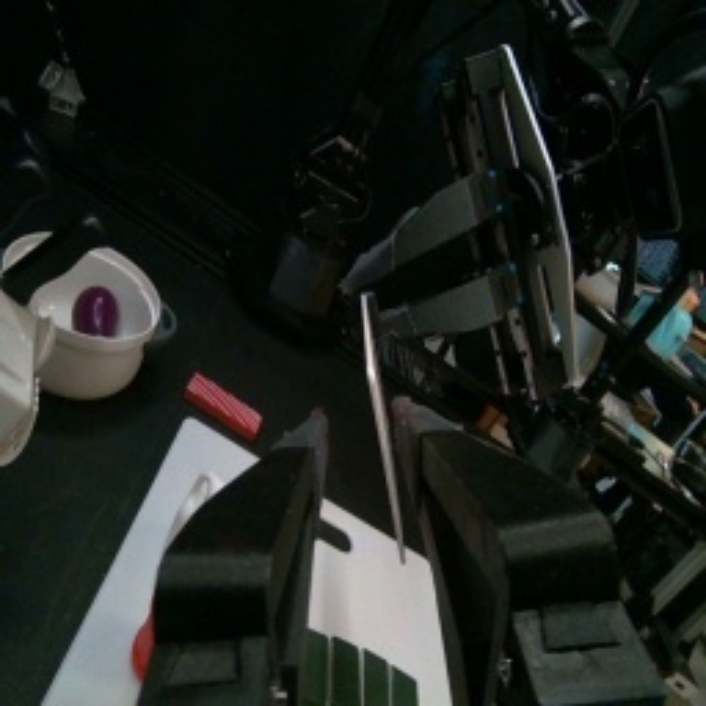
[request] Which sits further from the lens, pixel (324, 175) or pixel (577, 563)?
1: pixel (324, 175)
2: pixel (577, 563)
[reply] 1
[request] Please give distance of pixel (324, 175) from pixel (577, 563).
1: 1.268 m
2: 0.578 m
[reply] 2
